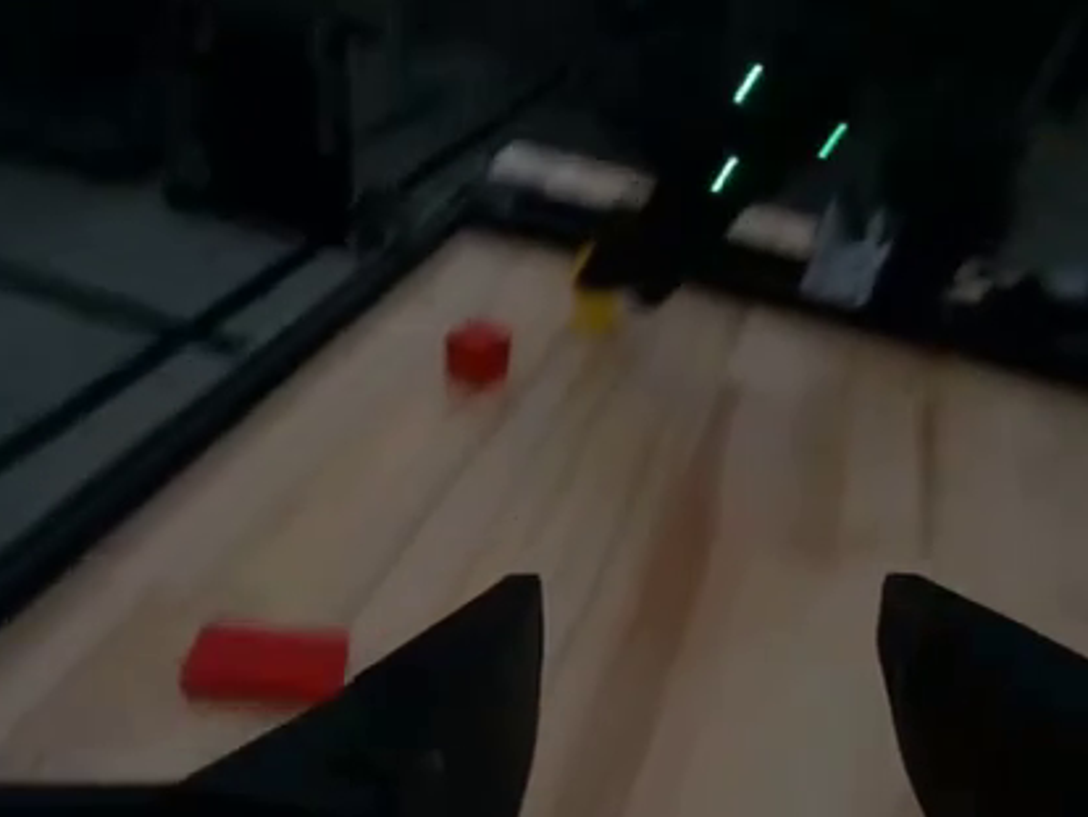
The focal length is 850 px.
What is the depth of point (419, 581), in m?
0.411
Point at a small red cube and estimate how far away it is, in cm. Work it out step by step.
Position in the image: (476, 342)
Edges: (478, 321), (478, 387)
Size in pixels = 387 - 321 = 66 px
Real size ≈ 4.1 cm
Distance from the camera = focal length × real size / size in pixels = 850 × 4.1 / 66 = 52.8 cm
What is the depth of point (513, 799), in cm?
9.0
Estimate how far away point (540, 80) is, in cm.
346.1
